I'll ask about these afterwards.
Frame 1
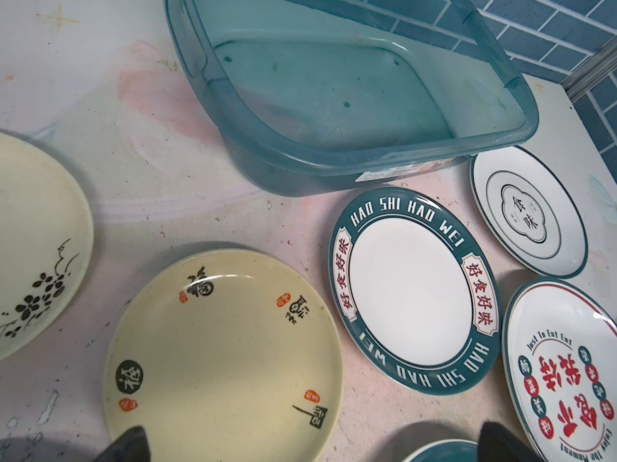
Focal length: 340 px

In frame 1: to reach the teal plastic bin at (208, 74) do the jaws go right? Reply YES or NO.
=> NO.
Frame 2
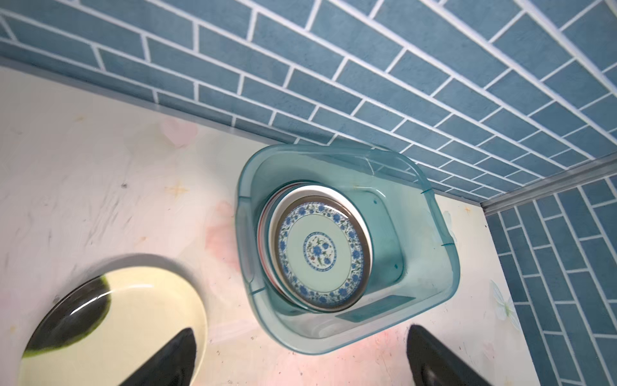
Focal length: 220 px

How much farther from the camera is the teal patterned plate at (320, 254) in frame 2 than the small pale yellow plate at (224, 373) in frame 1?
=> 3.6 inches.
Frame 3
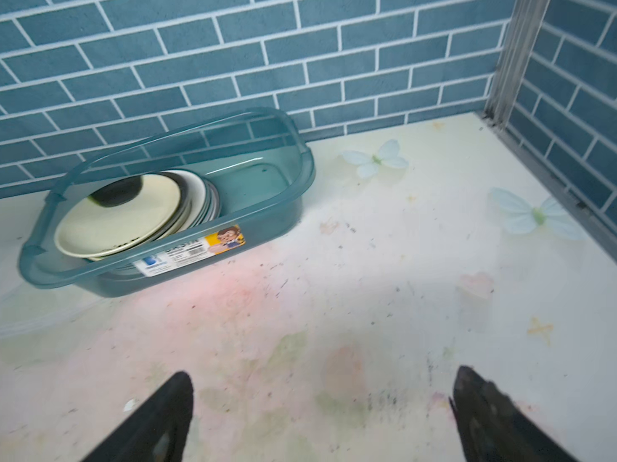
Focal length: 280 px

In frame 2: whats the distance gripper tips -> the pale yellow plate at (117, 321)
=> 10.0 inches.
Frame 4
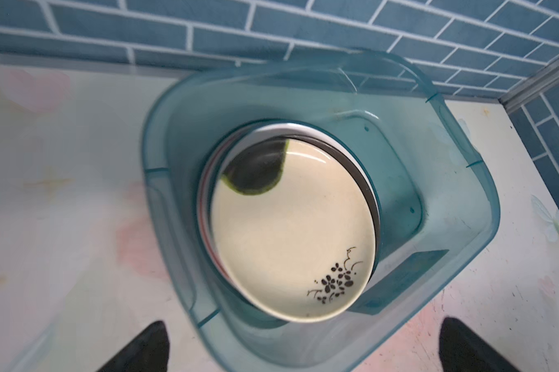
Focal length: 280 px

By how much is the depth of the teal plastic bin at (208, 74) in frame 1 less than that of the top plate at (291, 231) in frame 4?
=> 1.8 inches.
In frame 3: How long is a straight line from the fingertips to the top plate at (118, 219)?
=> 16.6 inches.
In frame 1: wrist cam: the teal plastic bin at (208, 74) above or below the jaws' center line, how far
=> 3.1 inches up.
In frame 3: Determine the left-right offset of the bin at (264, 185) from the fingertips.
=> 3.5 inches left.
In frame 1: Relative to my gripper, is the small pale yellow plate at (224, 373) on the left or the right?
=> Left.
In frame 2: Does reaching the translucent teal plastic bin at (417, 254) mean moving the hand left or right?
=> Right.
